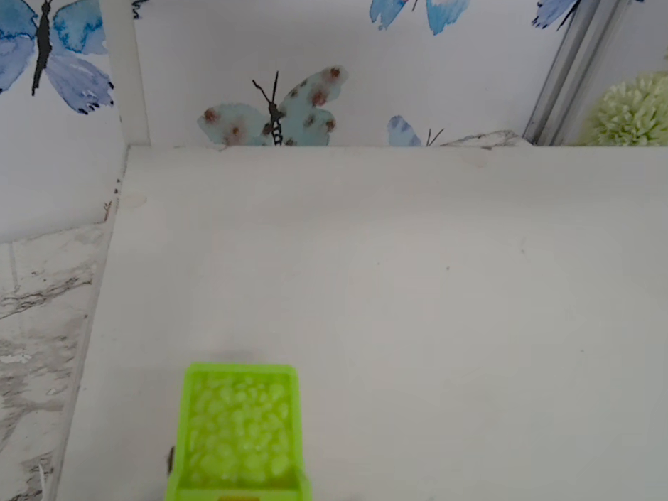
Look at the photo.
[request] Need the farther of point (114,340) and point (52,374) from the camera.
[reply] Point (52,374)
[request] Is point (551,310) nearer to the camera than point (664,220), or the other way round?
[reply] Point (551,310)
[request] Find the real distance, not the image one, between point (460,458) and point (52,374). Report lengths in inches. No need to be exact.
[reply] 11 inches
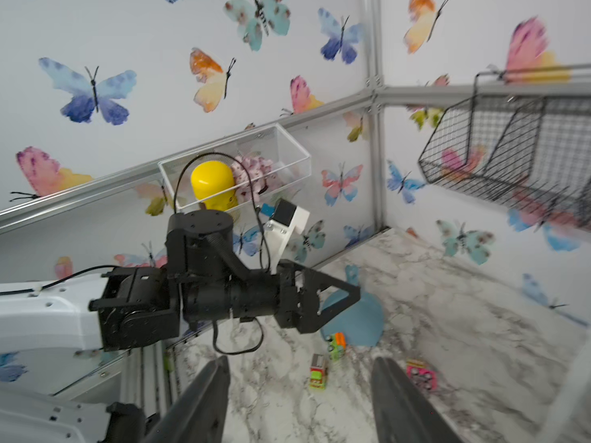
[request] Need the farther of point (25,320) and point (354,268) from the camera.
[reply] Point (354,268)
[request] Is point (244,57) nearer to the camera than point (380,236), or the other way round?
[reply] Point (244,57)
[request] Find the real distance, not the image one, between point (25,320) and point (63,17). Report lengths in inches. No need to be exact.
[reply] 19 inches
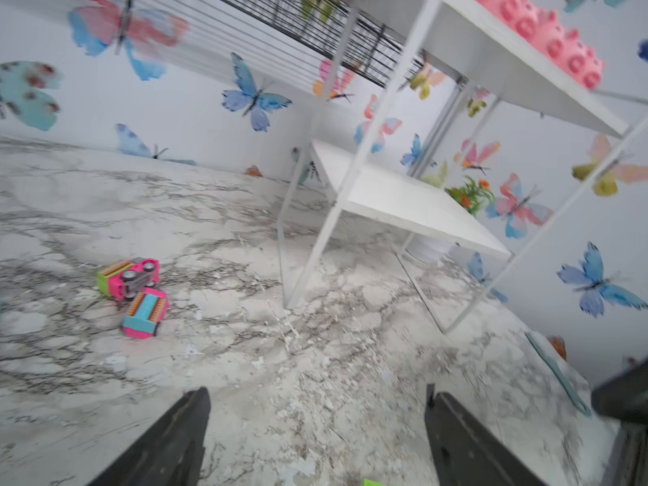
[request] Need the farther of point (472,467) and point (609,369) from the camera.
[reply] Point (609,369)
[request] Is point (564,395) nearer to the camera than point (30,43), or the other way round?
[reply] Point (30,43)
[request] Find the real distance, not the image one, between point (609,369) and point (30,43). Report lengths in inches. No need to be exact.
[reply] 44 inches
